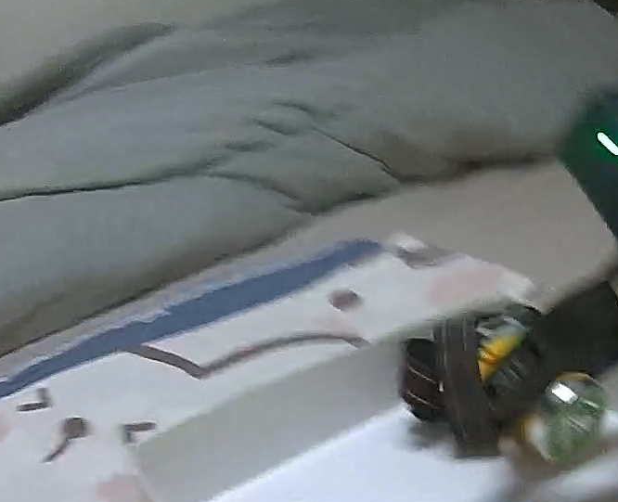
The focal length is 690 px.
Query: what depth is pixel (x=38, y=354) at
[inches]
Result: I'd say 22.5 in.
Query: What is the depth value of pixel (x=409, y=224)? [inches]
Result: It's about 30.9 in away.
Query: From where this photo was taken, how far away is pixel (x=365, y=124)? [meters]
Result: I'd say 0.866 m.
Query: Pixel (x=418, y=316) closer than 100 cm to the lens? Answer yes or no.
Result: yes
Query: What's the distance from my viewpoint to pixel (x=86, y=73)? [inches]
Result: It's roughly 39.3 in from the lens.
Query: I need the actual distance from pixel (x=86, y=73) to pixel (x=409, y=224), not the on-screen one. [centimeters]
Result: Around 56.0 cm, point to point.
